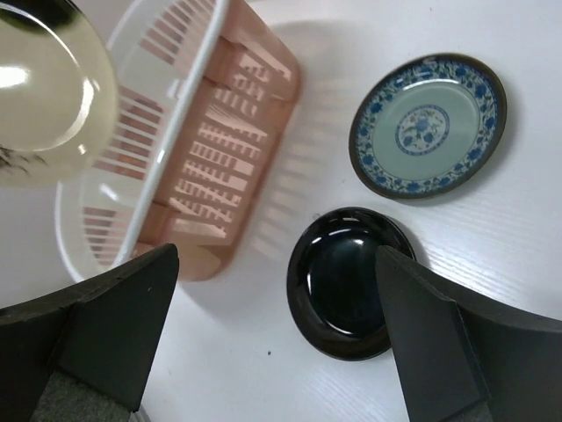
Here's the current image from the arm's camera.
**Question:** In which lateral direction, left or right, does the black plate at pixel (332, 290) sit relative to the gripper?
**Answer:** right

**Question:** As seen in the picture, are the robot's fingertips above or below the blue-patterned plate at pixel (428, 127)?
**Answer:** below

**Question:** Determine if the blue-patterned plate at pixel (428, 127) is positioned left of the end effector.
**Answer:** no

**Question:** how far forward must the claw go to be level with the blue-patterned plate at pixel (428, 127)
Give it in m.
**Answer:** 0.201m

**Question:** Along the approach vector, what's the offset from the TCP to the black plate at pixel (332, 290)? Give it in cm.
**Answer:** 8.6cm

